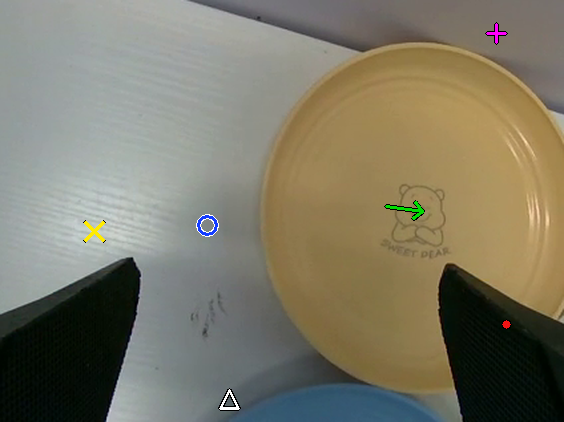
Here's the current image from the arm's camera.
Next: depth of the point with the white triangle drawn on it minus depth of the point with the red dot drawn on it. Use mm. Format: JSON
{"result_mm": 193}
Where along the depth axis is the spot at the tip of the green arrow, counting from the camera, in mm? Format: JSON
{"result_mm": 311}
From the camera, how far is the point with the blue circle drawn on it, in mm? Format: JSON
{"result_mm": 292}
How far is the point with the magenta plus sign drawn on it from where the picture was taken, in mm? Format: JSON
{"result_mm": 280}
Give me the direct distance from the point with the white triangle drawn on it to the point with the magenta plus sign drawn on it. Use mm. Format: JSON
{"result_mm": 251}
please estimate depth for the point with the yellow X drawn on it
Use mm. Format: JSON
{"result_mm": 283}
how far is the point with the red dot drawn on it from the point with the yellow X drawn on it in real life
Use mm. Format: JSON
{"result_mm": 235}
